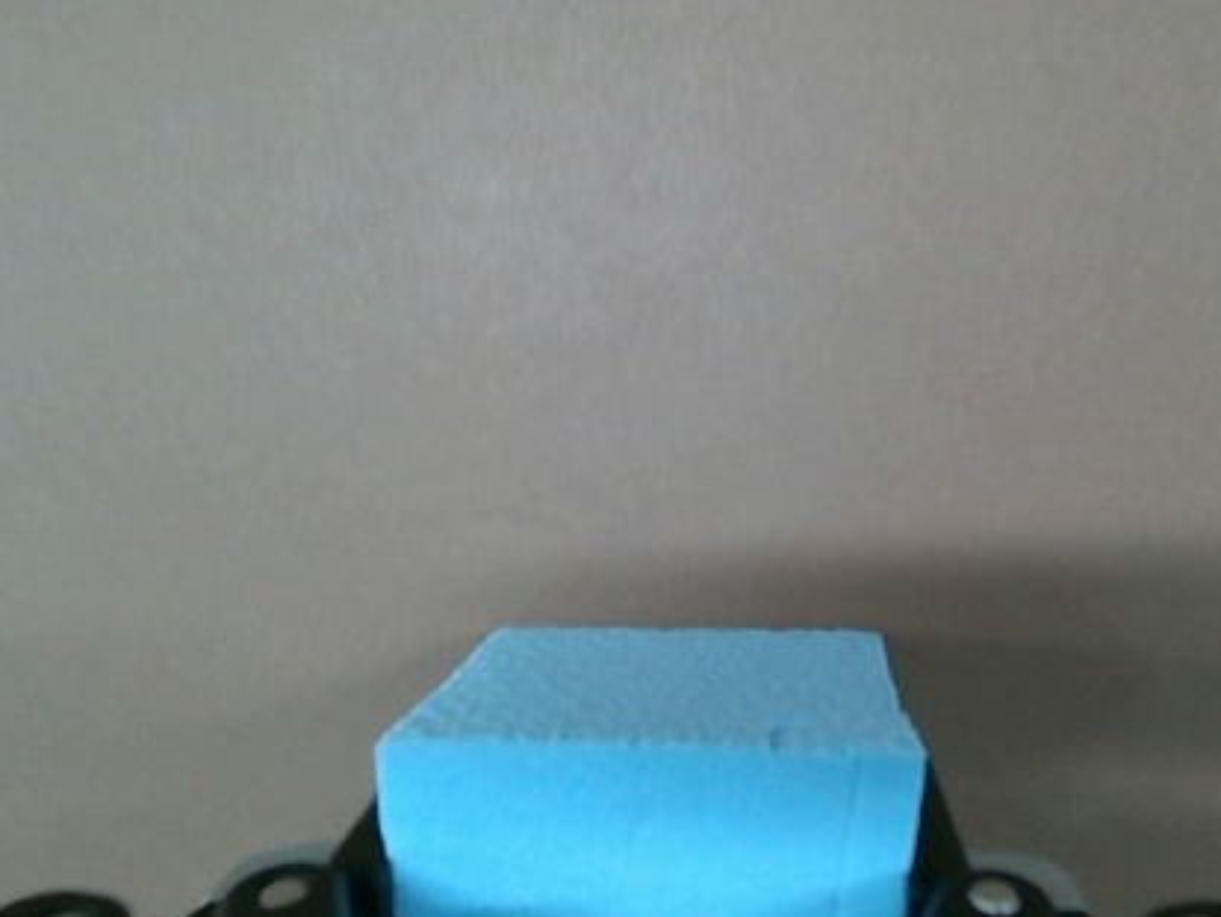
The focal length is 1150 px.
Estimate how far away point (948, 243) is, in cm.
18.0
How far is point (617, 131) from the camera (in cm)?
18.1
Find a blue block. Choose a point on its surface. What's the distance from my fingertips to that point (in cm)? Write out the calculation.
Where the fingertips would meet: at (678, 788), depth ≈ 16.4 cm
Blue block: at (650, 827), depth ≈ 11.8 cm
Ahead = object depth − fingertip depth = 11.8 − 16.4 = -4.6 cm
Right of the fingertips ≈ 0.0 cm
Down from the fingertips ≈ -1.3 cm
Straight-line distance = √(ahead² + right² + down²) = √((-4.6)² + 0.0² + (-1.3)²) = 4.8 cm
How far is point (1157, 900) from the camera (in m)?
0.17
